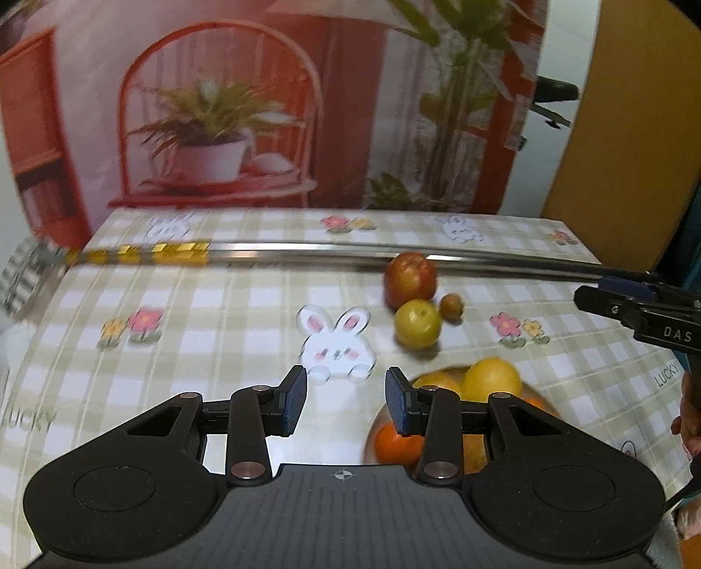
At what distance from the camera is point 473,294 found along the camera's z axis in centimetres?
38.7

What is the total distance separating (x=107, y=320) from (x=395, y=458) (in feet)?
1.060

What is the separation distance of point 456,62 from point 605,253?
507 mm

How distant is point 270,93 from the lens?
0.508 meters

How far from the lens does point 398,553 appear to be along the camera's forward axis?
0.038m

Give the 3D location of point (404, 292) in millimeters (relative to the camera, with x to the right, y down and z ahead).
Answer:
(61, -3, 327)

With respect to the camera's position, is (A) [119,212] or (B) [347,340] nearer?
(B) [347,340]

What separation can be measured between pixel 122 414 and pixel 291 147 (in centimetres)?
55.0

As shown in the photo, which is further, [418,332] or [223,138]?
[223,138]

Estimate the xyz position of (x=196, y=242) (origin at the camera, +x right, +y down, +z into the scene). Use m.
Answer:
(-0.179, -0.064, 0.365)

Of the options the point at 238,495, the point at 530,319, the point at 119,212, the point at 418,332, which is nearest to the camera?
the point at 238,495

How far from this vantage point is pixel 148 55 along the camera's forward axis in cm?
38.7

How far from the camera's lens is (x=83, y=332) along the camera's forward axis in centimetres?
27.5

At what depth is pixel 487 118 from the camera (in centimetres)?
61.1

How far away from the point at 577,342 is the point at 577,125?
47.7 cm

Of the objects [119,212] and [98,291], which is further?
[119,212]

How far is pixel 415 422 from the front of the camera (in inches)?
3.85

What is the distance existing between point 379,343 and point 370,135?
47.2 cm

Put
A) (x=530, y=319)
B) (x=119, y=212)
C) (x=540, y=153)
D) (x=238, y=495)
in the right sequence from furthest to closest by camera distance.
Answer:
1. (x=540, y=153)
2. (x=119, y=212)
3. (x=530, y=319)
4. (x=238, y=495)

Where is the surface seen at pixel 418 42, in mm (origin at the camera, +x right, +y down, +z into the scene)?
(143, -487, 479)

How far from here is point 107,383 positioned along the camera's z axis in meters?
0.241

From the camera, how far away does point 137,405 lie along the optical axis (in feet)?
0.764
